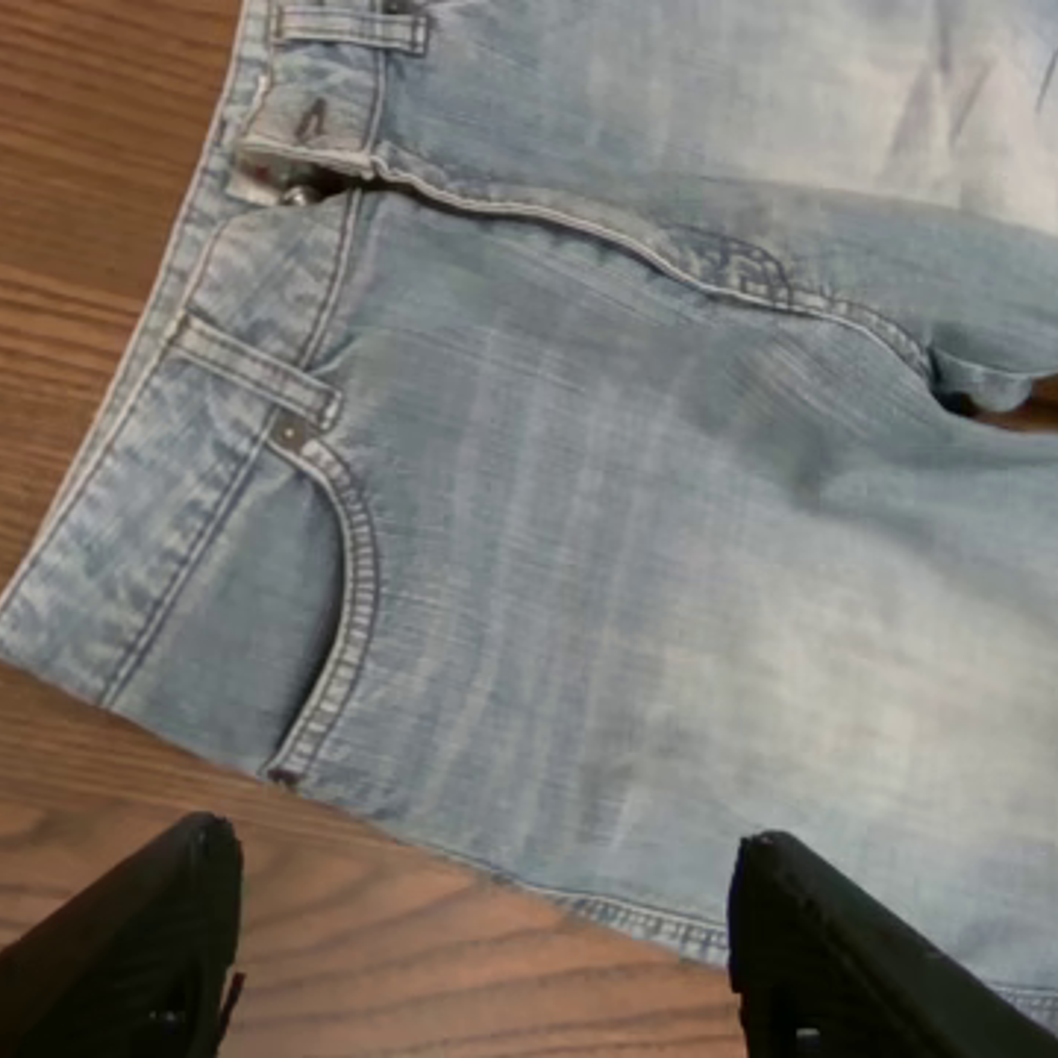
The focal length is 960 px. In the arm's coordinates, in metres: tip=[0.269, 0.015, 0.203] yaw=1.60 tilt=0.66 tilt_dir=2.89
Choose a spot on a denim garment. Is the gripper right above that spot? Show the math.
Denim garment: at (539, 545)
Going straight down, the gripper lands at: (347, 749)
Error right in the picture ≈ 0.062 m
Error up in the picture ≈ 0.068 m
Picture right, in the arm's axes = (cos(yaw), sin(yaw)) = (cos(1.60), sin(1.60)) = (-0.029, 1.000)
Picture up, in the arm's axes = (-sin(yaw), cos(yaw)) = (-1.000, -0.029)
Move = error right * picture right + error up * picture up = 0.062 * (-0.029, 1.000) + 0.068 * (-1.000, -0.029) = (-0.070, 0.060) m
New position = tip + move = (0.269, 0.015) + (-0.070, 0.060) = (0.199, 0.075) m
Distance to move = sqrt((-0.070)^2 + 0.060^2) = 0.092 m
Lined up (within 0.02 m)? 0.092 >= 0.02, so no
